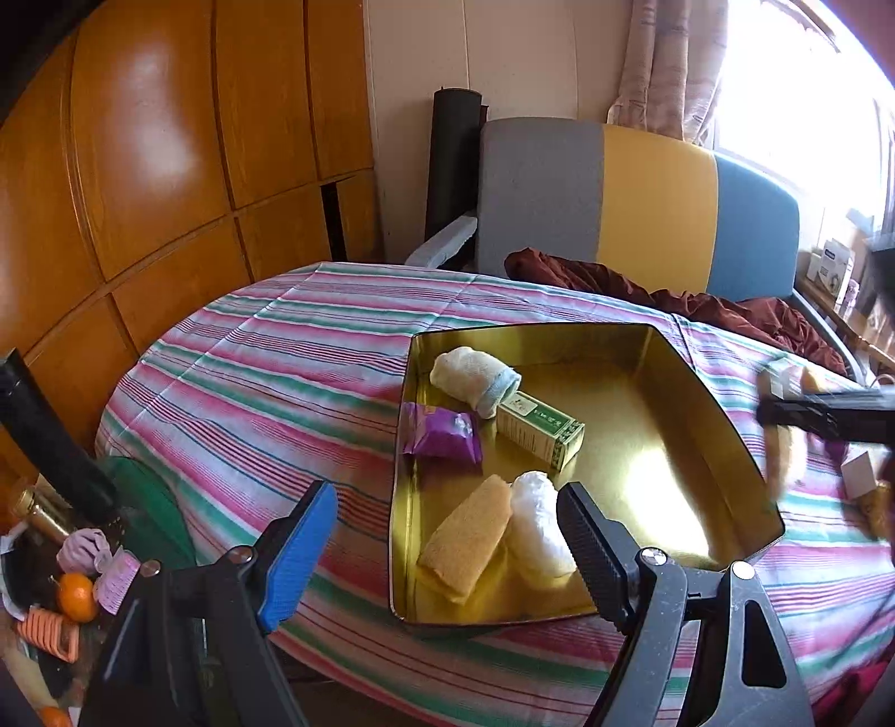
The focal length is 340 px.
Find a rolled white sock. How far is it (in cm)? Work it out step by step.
Position in the image: (476, 373)
Opposite edges: (458, 400), (490, 354)
Apparent size = √((490 - 458)² + (400 - 354)²) = 56 px
Actual size ≈ 5.1 cm
Depth = focal length × actual size / apparent size = 340 × 5.1 / 56 = 31.0 cm
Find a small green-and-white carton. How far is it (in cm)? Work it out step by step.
Position in the image: (540, 428)
Opposite edges: (523, 448), (555, 408)
Apparent size = √((555 - 523)² + (448 - 408)²) = 51 px
Actual size ≈ 4.2 cm
Depth = focal length × actual size / apparent size = 340 × 4.2 / 51 = 28.0 cm
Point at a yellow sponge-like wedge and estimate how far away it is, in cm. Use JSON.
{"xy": [467, 543], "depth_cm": 16.5}
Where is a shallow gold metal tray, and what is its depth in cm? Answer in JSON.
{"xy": [694, 392], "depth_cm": 26.5}
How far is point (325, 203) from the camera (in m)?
0.976
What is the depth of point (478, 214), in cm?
95.7
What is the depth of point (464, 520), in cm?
17.4
